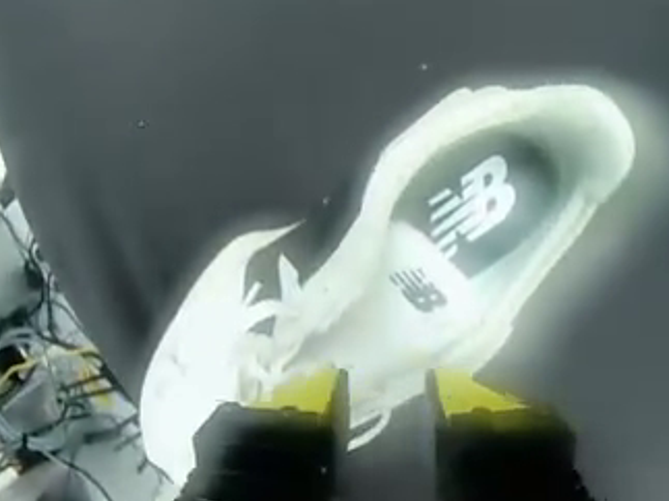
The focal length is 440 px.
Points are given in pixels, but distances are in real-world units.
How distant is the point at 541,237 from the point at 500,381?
0.125 metres

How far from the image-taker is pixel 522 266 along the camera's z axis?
179mm

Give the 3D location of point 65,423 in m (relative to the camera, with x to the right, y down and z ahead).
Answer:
(-0.629, 0.407, 0.814)

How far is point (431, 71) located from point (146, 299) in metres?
0.220

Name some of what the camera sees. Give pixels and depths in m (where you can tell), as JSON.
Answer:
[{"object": "dark insole", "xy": [469, 214], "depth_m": 0.202}, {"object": "laces", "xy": [264, 307]}]

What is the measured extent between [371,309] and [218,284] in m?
0.094

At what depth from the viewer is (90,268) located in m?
0.248

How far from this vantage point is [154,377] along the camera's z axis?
221 mm

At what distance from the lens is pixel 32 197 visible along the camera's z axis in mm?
243

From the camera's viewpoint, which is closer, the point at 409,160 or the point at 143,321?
the point at 409,160

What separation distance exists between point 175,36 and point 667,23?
36.2 centimetres

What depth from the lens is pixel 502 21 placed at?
0.234 m

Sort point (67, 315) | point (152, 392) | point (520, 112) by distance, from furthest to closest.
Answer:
point (67, 315), point (152, 392), point (520, 112)

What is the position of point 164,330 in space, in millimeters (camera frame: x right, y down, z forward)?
(-105, 50, 254)

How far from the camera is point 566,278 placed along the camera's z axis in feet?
0.836

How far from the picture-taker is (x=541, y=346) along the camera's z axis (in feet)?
0.853

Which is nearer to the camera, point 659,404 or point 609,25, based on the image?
point 609,25

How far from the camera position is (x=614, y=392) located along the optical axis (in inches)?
10.52
